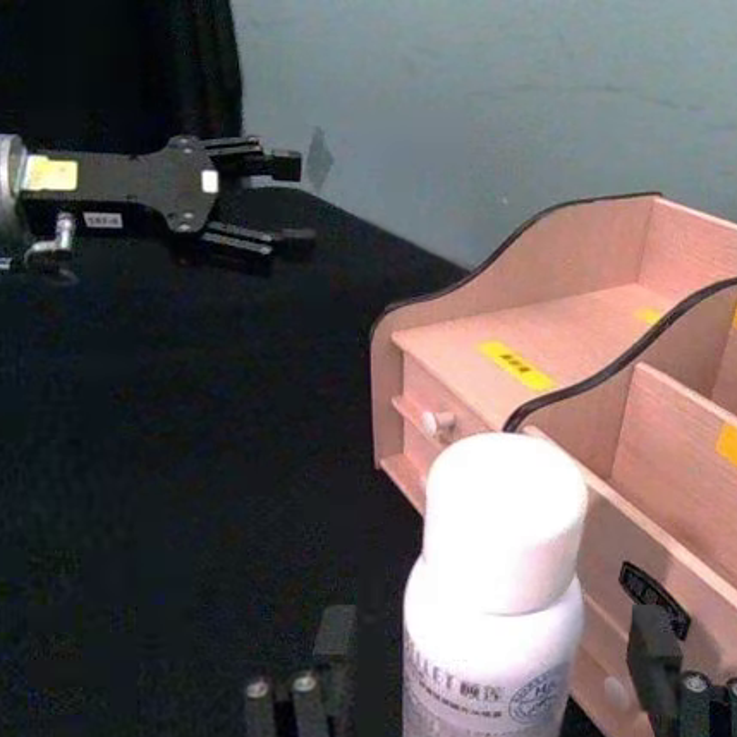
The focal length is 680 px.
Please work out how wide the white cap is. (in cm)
3.3 cm

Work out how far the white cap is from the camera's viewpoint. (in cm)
14.3 cm

